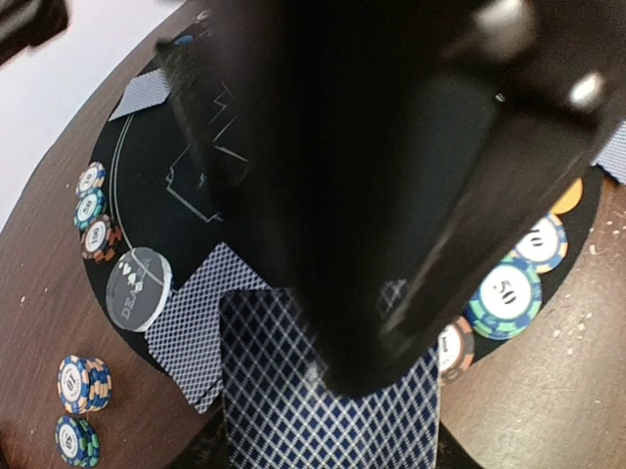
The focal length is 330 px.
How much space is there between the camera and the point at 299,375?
0.236 ft

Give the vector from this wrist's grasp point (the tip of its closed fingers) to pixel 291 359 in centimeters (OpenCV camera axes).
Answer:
(-0.8, -2.6, -2.0)

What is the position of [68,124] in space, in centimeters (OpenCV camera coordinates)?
(-36.4, -17.2, 35.6)

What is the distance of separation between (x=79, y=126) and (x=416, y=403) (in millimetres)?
481

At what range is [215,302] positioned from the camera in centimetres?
19.1

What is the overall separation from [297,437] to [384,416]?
0.021 metres

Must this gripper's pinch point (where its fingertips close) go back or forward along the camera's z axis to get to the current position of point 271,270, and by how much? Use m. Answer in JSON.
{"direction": "forward", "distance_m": 0.099}

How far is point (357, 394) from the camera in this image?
6.8 cm

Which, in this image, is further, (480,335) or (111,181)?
(111,181)

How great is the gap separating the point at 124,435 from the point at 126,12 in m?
0.533

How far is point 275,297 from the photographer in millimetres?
77

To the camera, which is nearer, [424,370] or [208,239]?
[424,370]

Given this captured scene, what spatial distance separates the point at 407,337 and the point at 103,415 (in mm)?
246

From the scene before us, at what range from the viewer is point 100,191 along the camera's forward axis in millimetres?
253

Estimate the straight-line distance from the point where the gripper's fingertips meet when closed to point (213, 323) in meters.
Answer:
0.114

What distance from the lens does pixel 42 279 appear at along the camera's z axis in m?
0.253

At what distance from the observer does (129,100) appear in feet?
1.010

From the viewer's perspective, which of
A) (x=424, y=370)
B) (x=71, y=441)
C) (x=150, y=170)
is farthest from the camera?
(x=150, y=170)

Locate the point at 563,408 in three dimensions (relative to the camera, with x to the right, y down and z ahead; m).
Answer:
(0.127, 0.087, 0.126)

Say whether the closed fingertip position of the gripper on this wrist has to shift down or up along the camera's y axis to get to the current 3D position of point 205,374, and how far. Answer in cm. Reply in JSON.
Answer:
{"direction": "down", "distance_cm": 2.3}

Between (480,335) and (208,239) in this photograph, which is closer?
(480,335)

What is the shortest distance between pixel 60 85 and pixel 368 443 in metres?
0.533

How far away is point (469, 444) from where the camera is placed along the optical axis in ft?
0.439

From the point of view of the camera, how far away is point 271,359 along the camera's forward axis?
7.3cm

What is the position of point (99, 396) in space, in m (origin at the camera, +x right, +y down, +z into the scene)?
(-0.157, 0.107, 0.179)

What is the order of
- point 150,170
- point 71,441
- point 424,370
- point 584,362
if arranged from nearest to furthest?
point 424,370 < point 584,362 < point 71,441 < point 150,170

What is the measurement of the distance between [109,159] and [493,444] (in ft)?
1.271
